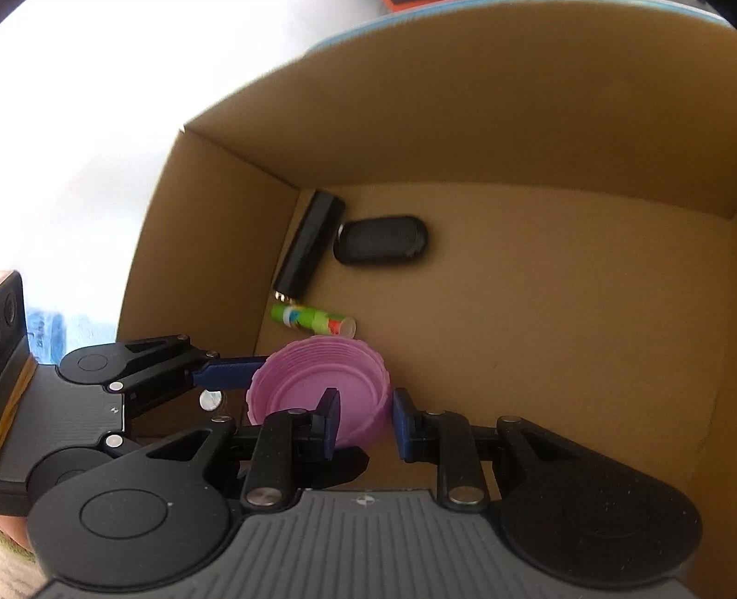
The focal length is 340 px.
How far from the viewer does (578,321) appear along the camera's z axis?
5.17 inches

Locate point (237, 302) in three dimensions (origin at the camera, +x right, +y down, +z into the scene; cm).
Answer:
(-9.1, 0.2, 22.9)

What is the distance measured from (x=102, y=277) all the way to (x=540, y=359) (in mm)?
801

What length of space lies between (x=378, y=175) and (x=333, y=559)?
19.0 cm

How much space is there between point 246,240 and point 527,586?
0.771ft

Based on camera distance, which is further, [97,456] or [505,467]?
[97,456]

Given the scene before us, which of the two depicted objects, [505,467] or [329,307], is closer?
[505,467]

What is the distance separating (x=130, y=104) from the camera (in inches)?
20.64

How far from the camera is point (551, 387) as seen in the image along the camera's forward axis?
13.3cm

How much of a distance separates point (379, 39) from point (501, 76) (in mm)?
41

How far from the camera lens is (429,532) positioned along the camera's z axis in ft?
0.149

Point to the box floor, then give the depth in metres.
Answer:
(553,322), 0.138 metres

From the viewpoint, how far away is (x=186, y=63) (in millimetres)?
585

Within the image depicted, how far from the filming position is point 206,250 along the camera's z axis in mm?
203

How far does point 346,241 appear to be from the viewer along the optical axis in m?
0.201

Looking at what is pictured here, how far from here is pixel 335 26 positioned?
0.860 metres

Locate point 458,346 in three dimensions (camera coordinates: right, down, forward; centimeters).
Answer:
(4.3, 2.3, 16.1)

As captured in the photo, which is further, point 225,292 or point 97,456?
point 225,292
